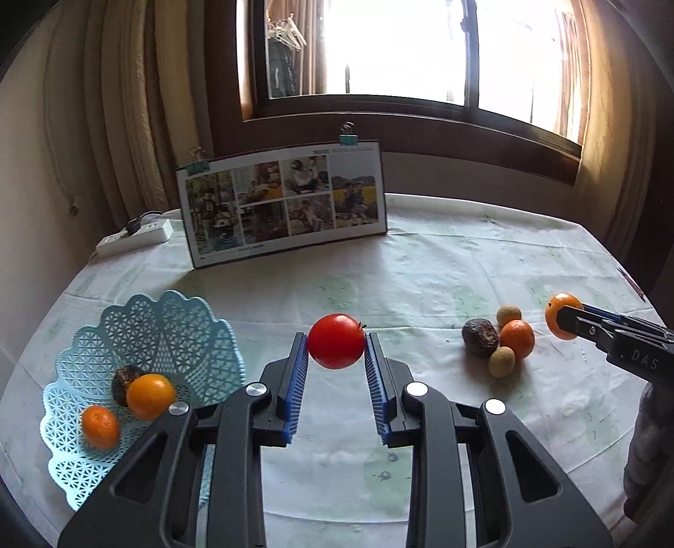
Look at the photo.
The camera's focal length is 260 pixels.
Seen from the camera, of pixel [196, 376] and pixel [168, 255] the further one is pixel [168, 255].
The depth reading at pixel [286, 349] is 22.9 centimeters.
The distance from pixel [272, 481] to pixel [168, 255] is 37.5 centimeters.
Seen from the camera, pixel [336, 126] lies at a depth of 64.8 centimeters.
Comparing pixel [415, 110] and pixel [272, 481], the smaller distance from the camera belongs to pixel [272, 481].
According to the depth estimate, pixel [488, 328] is 21.3 centimeters from the camera.
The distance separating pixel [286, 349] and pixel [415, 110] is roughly 81.0 centimeters.
